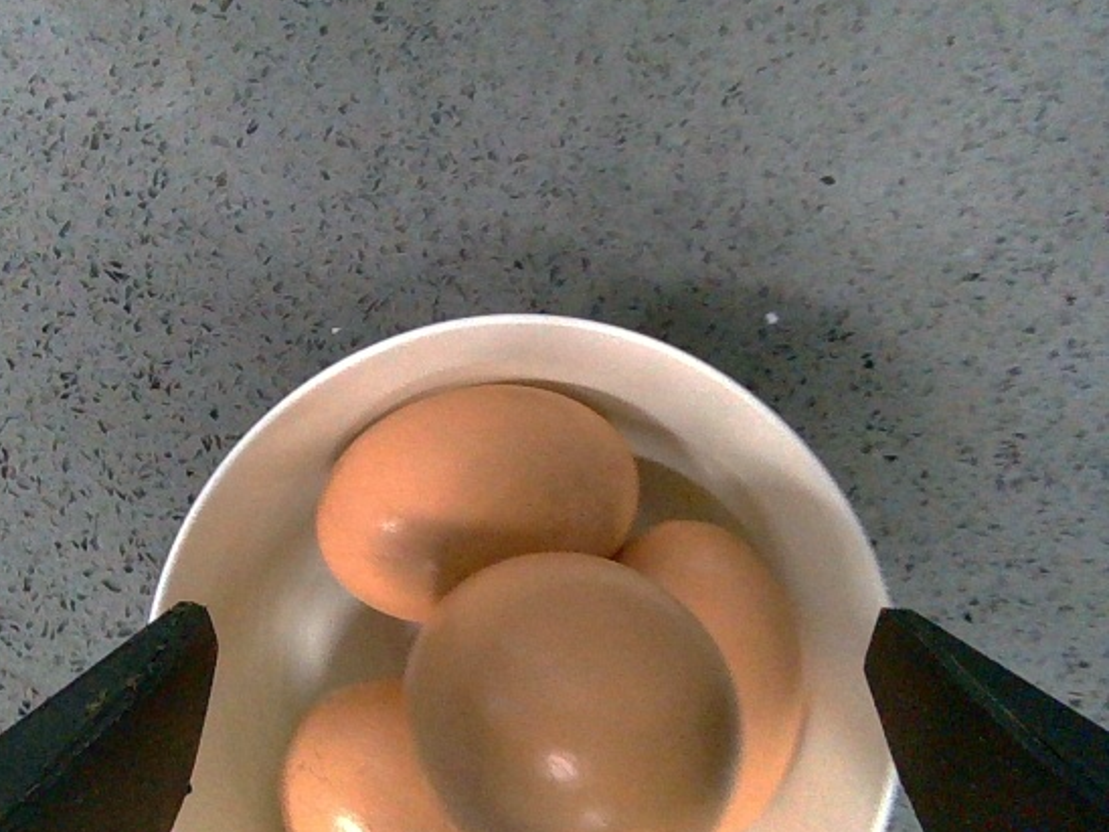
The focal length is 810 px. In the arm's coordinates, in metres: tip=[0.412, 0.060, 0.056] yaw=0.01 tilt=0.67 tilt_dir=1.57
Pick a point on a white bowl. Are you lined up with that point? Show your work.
White bowl: at (725, 460)
Going straight down, the gripper lands at: (525, 630)
Offset right in the image ≈ 0.037 m
Offset up in the image ≈ 0.026 m
Image right, in the arm's axes = (cos(yaw), sin(yaw)) = (cos(0.01), sin(0.01)) = (1.000, 0.010)
Image up, in the arm's axes = (-sin(yaw), cos(yaw)) = (-0.010, 1.000)
Move = offset right · image right + offset up · image up = 0.037 · (1.000, 0.010) + 0.026 · (-0.010, 1.000) = (0.037, 0.026) m
Goal = tip + move = (0.412, 0.060) + (0.037, 0.026) = (0.449, 0.086) m
Length of the move = √(0.037² + 0.026²) = 0.045 m
Lined up (within 0.02 m)? 0.045 ≥ 0.02, so no
